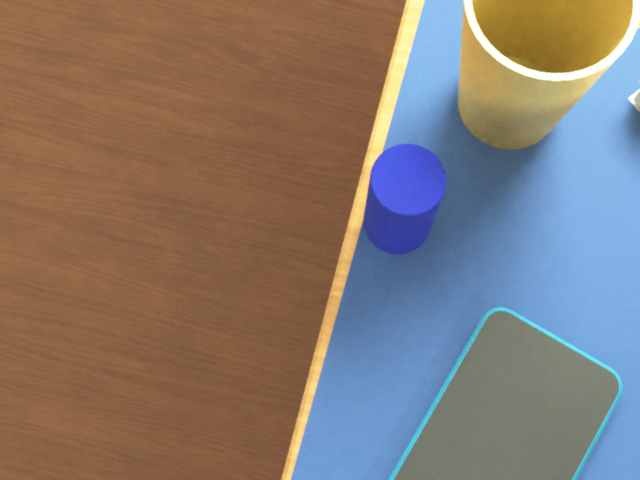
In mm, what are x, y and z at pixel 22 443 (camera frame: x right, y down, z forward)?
(-311, 213, 1281)

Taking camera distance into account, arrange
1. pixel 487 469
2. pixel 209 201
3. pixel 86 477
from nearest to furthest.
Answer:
pixel 487 469 → pixel 86 477 → pixel 209 201

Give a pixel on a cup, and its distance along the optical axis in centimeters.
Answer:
(540, 44), 60.7 centimeters

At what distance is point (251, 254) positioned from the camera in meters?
1.339

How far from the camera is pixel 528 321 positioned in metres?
0.585

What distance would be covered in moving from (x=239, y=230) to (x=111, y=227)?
140 millimetres

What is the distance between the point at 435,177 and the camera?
1.777ft

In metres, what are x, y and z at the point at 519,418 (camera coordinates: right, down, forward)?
(0.093, 0.083, 0.572)

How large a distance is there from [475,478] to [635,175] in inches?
6.82

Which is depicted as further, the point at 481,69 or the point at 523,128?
the point at 523,128

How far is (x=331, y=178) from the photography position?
1363 mm

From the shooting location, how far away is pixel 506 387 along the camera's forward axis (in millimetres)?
575

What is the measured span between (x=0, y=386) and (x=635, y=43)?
87.1cm

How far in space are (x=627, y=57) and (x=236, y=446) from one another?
0.763 meters

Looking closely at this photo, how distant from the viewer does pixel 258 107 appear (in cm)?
138.5

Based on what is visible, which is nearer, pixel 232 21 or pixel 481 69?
pixel 481 69

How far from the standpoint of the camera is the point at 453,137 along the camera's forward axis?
617 mm

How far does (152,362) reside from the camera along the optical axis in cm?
130.6
